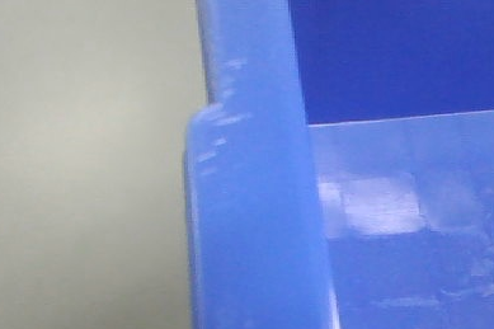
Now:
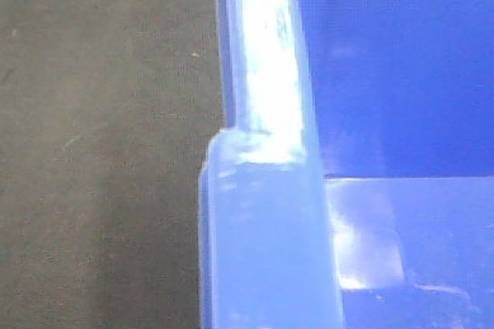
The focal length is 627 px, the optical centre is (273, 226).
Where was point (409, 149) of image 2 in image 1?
[427, 89]
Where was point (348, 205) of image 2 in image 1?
[360, 150]
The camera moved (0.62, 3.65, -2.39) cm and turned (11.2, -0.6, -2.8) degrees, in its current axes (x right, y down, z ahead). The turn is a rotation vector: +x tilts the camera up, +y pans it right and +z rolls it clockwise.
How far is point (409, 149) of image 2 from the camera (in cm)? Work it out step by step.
Same point in image 1: (427, 89)
Lens distortion: small
With the camera's turn undone = (427, 89) rotated by (-11.2, 0.6, 2.8) degrees = (434, 221)
Parallax in y = 221 − 149 = 72 px
Pixels from centre = 221 − 226 = -5 px
Depth = (focal length × move down − pixels from centre × move ahead) ÷ parallax = (627 × 3.65 − (-5) × (-2.39)) ÷ 72 = (2288.55 − 11.95) ÷ 72 = 2276.6 ÷ 72 = 31.6 cm
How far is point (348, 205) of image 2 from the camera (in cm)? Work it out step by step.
Same point in image 1: (360, 150)
Lens distortion: small
With the camera's turn undone = (360, 150) rotated by (-11.2, 0.6, 2.8) degrees = (367, 277)
Parallax in y = 277 − 205 = 72 px
Pixels from centre = 277 − 226 = 51 px
Depth = (focal length × move down − pixels from centre × move ahead) ÷ parallax = (627 × 3.65 − 51 × (-2.39)) ÷ 72 = (2288.55 − (-121.89)) ÷ 72 = 2410.44 ÷ 72 = 33.5 cm
